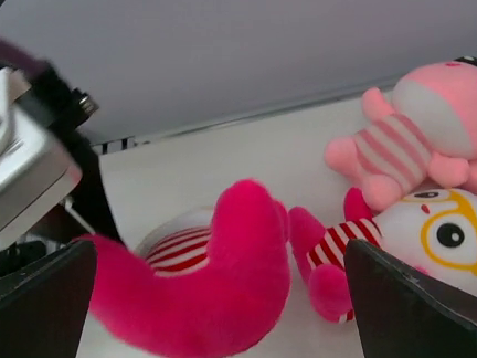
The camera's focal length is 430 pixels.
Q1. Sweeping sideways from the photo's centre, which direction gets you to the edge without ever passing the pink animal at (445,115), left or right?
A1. left

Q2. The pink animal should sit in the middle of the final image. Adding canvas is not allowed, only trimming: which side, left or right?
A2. left

